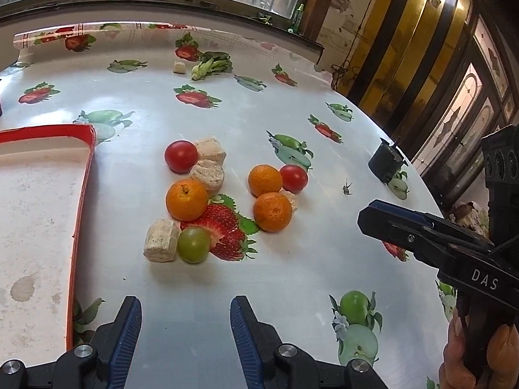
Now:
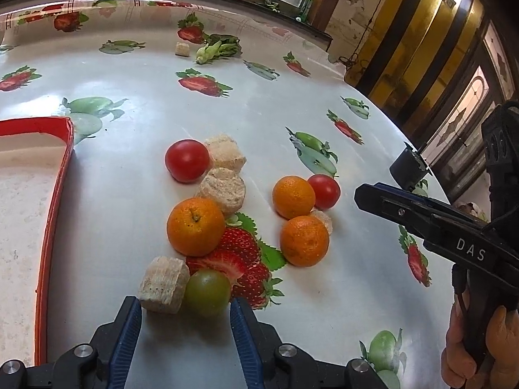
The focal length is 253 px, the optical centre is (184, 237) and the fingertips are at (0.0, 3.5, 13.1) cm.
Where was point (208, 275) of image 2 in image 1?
[195, 229]
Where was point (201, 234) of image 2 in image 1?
[189, 202]
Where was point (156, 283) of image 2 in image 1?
[156, 236]
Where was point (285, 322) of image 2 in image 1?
[258, 274]
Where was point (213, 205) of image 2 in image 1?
[198, 183]
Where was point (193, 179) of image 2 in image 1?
[186, 169]
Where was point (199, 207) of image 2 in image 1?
[188, 184]
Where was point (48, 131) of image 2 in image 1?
[74, 135]
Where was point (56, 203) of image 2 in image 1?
[85, 186]
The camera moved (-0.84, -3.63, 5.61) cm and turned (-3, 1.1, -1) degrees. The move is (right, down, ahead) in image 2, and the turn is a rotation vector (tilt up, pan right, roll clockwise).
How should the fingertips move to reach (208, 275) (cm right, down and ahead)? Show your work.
In image 1: (195, 229)
Lens distortion: small
Without the rotation = (195, 229) rotated by (3, -1.1, 1) degrees = (190, 216)
Disparity in y = 216 - 275 = -59 px
Pixels from centre = 216 - 237 = -21 px
Depth = (focal length * move down - pixels from centre * move ahead) / disparity = (253 * (-3.63) - (-21) * 5.61) / (-59) = (-918.39 - (-117.81)) / (-59) = -800.58 / (-59) = 13.6 cm
Right of the camera = (x - centre x) * depth / focal length = (208 - 184) * 13.6 / 253 = 1.3 cm
Down from the camera = (y - centre y) * depth / focal length = (275 - 237) * 13.6 / 253 = 2.0 cm
From the fingertips = (right, down, depth) - fingertips = (1.3, 2.0, 13.6) - (0.0, 3.5, 13.1) = (1.3, -1.5, 0.5) cm
Is that point where the fingertips would close? maybe
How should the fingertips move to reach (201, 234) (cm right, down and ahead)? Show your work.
In image 1: (189, 202)
Lens distortion: small
Without the rotation = (189, 202) rotated by (3, -1.1, 1) degrees = (185, 188)
Disparity in y = 188 - 234 = -46 px
Pixels from centre = 188 - 237 = -49 px
Depth = (focal length * move down - pixels from centre * move ahead) / disparity = (253 * (-3.63) - (-49) * 5.61) / (-46) = (-918.39 - (-274.89)) / (-46) = -643.5 / (-46) = 14.0 cm
Right of the camera = (x - centre x) * depth / focal length = (201 - 184) * 14.0 / 253 = 0.9 cm
Down from the camera = (y - centre y) * depth / focal length = (234 - 237) * 14.0 / 253 = -0.2 cm
From the fingertips = (right, down, depth) - fingertips = (0.9, -0.2, 14.0) - (0.0, 3.5, 13.1) = (0.9, -3.7, 0.9) cm
Is that point where the fingertips would close? no
